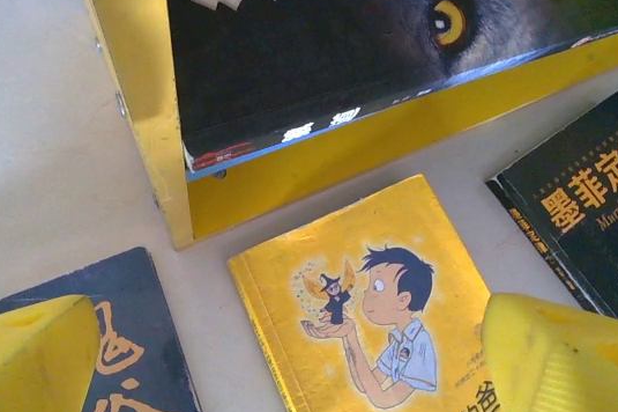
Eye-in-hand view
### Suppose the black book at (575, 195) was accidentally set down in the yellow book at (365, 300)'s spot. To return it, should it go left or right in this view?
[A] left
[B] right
B

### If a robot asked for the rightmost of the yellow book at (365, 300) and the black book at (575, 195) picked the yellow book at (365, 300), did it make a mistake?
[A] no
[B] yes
B

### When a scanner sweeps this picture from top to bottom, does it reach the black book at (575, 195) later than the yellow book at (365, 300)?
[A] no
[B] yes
A

